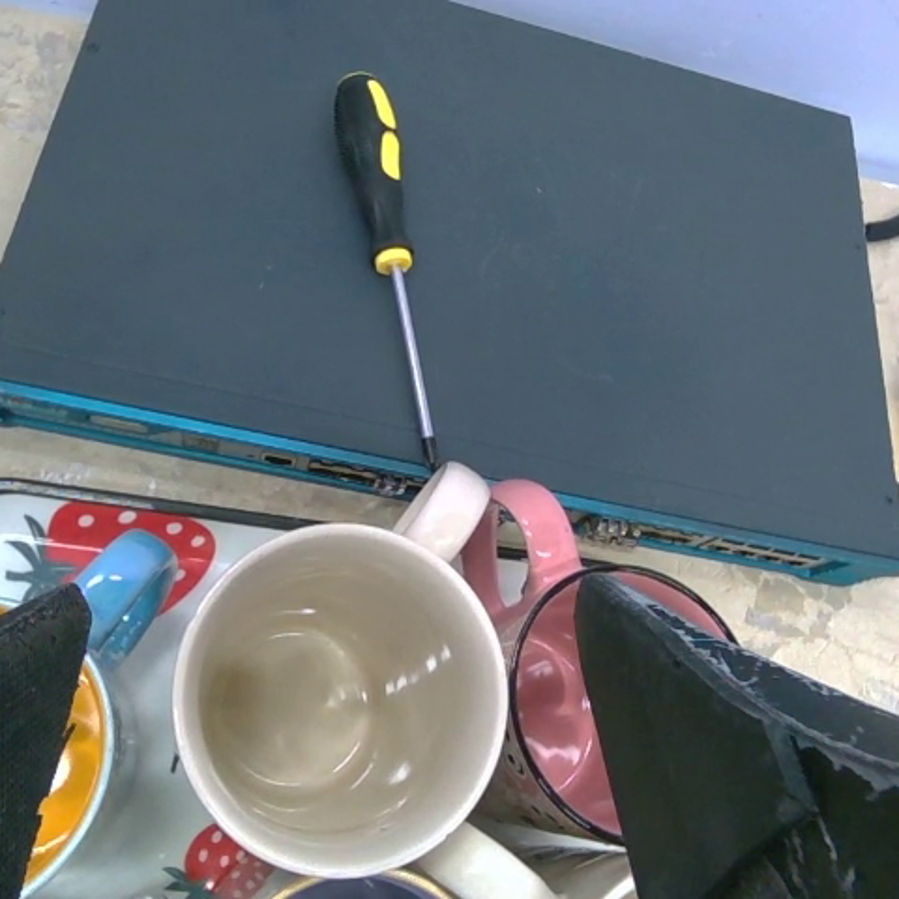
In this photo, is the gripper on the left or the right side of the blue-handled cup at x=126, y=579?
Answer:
Right.
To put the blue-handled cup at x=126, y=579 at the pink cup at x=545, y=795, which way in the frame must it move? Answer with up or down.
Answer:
Down.
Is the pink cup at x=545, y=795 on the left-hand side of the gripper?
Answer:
No.
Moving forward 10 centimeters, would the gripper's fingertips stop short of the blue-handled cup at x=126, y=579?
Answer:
No.
